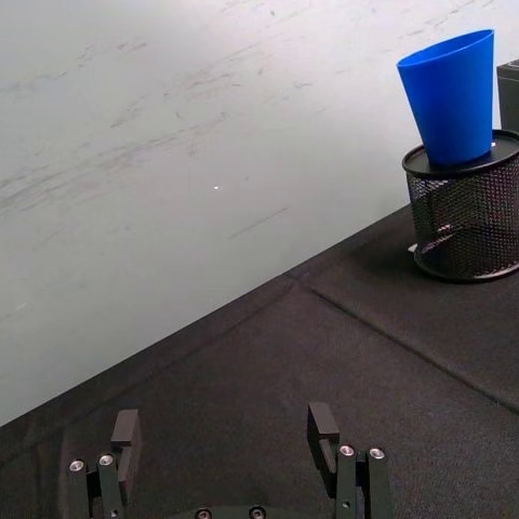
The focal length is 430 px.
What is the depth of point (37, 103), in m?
0.590
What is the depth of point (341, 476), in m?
0.140
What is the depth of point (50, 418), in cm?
39.9
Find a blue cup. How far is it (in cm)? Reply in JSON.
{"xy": [453, 96], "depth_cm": 29.9}
